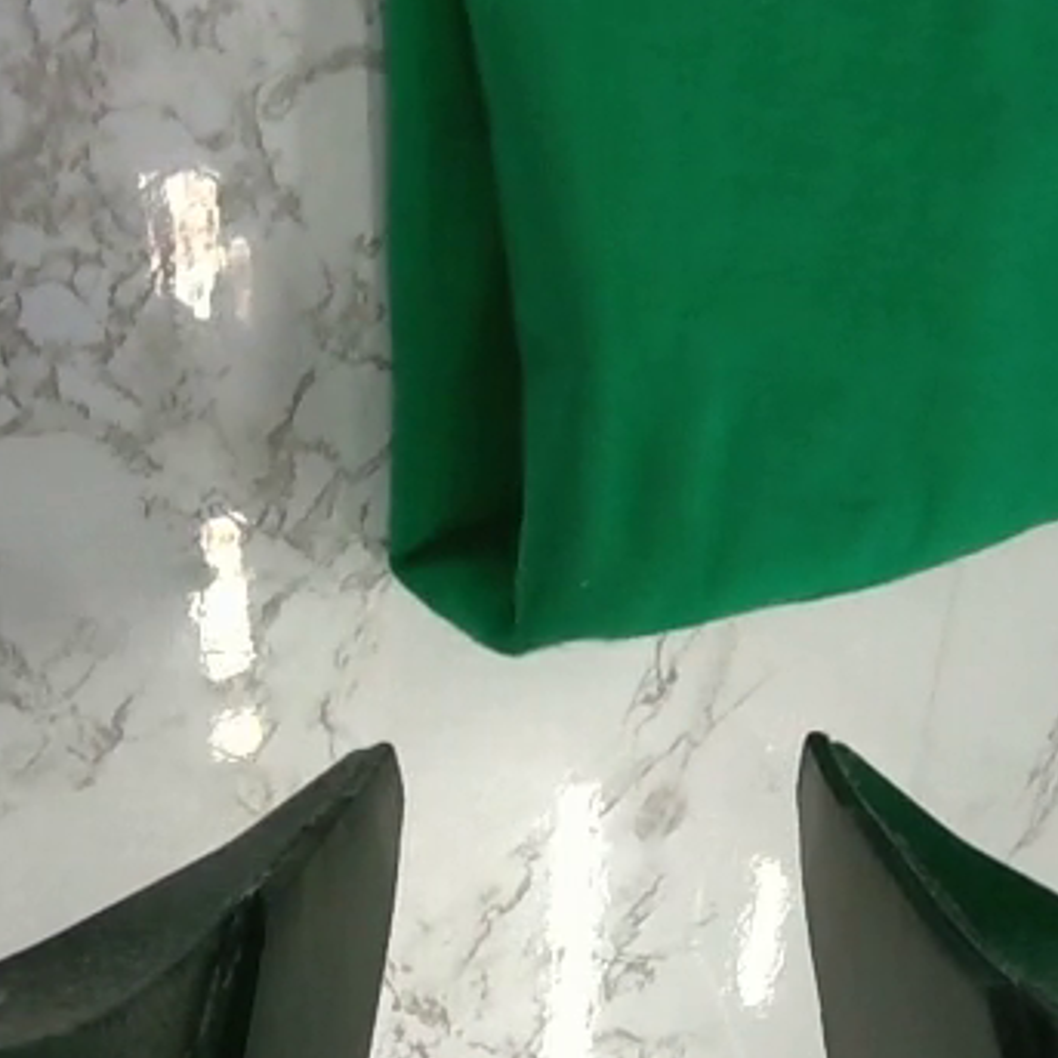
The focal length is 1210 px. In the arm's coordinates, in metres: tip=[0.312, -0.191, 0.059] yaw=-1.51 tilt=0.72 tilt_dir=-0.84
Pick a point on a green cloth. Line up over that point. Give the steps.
Green cloth: pixel (846, 217)
Going straight down, the gripper lands at: (403, 619)
Error right in the picture ≈ 0.069 m
Error up in the picture ≈ 0.056 m
Picture right, in the arm's axes = (cos(yaw), sin(yaw)) = (cos(-1.51), sin(-1.51)) = (0.061, -0.998)
Picture up, in the arm's axes = (-sin(yaw), cos(yaw)) = (0.998, 0.061)
Move = error right * picture right + error up * picture up = 0.069 * (0.061, -0.998) + 0.056 * (0.998, 0.061) = (0.060, -0.065) m
Goal = tip + move = (0.312, -0.191) + (0.060, -0.065) = (0.372, -0.256) m
Length of the move = sqrt(0.060^2 + (-0.065)^2) = 0.088 m
Lined up before moving (within 0.02 m)? 0.088 >= 0.02, so no
